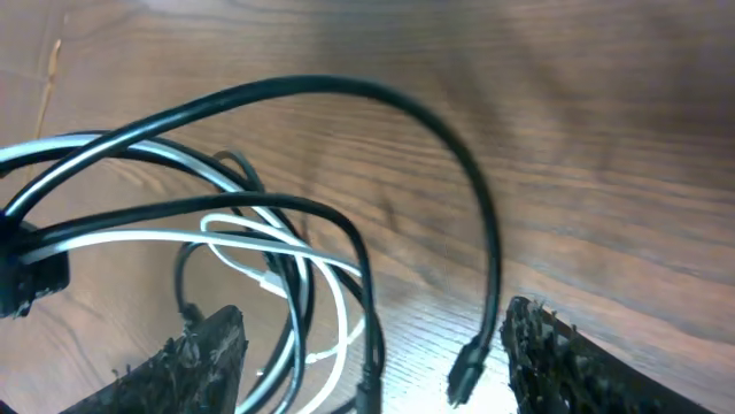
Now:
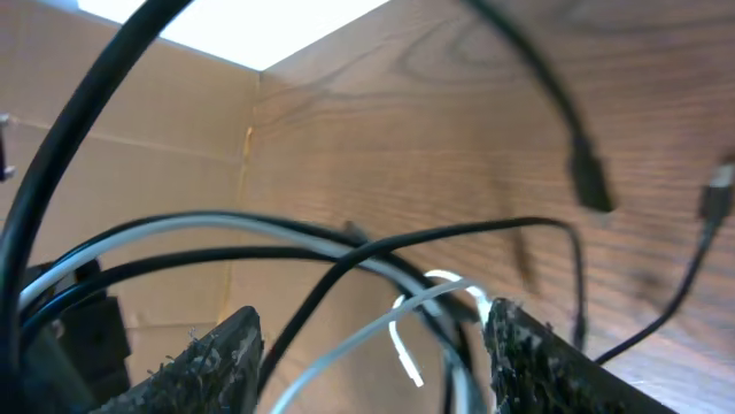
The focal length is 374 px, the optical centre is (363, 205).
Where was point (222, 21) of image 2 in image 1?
out of view
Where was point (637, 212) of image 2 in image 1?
[382, 144]
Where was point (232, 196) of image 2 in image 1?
[29, 120]
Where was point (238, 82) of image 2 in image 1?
out of view
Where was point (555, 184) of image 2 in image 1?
[328, 117]
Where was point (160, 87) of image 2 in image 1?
out of view
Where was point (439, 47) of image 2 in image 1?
out of view
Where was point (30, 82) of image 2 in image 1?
out of view
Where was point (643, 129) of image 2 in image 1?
[395, 70]
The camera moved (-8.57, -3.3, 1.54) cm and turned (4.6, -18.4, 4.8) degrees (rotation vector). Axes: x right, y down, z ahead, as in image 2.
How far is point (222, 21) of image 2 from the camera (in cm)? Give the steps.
Match in image 1: out of view, so can't triangulate
Depth ≈ 63.9 cm
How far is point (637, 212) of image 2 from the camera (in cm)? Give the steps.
Match in image 1: (382, 144)
Lens distortion: small
Without the rotation = (382, 144) rotated by (-4.6, 18.4, -4.8) degrees = (504, 165)
Parallax in x = 504 - 637 = -133 px
Pixels from centre = 504 - 363 = 141 px
Depth = (focal length * move right - pixels from centre * move ahead) / parallax = (374 * (-8.57) - 141 * 1.54) / (-133) = (-3205.18 - 217.14) / (-133) = -3422.32 / (-133) = 25.7 cm
